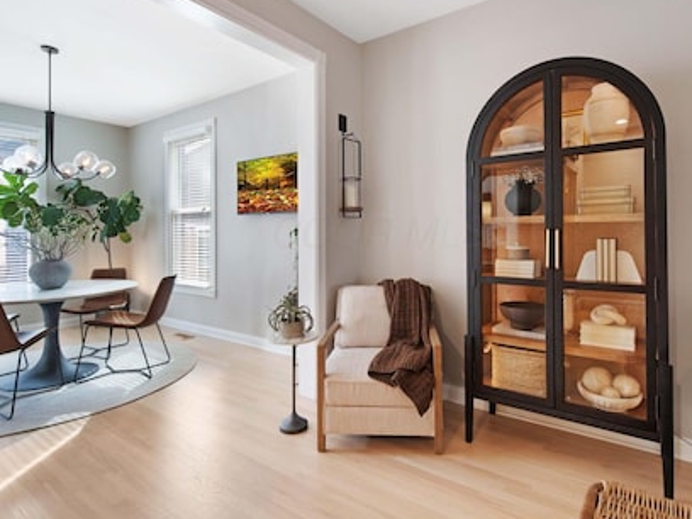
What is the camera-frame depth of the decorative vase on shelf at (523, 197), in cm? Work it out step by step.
Opposite edges: (521, 178), (521, 216)
Physical size across the line of sight ~ 20.6 cm
Size in the image = 216 - 178 = 38 px
Focal length ~ 390 px
Depth = focal length * physical size / size in the image = 390 * 20.6 / 38 = 211.4 cm
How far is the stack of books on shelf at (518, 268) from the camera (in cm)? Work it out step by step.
Opposite edges: (494, 268), (541, 269)
Physical size across the line of sight ~ 25.0 cm
Size in the image = sqrt((541 - 494)**2 + (269 - 268)**2) = 47 px
Depth = focal length * physical size / size in the image = 390 * 25.0 / 47 = 207.4 cm
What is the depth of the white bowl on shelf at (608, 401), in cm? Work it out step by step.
Opposite edges: (576, 387), (643, 400)
Physical size across the line of sight ~ 32.5 cm
Size in the image = sqrt((643 - 576)**2 + (400 - 387)**2) = 68 px
Depth = focal length * physical size / size in the image = 390 * 32.5 / 68 = 186.4 cm
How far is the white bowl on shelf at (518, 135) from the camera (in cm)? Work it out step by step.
Opposite edges: (499, 137), (541, 132)
Physical size across the line of sight ~ 22.7 cm
Size in the image = sqrt((541 - 499)**2 + (137 - 132)**2) = 42 px
Depth = focal length * physical size / size in the image = 390 * 22.7 / 42 = 210.8 cm
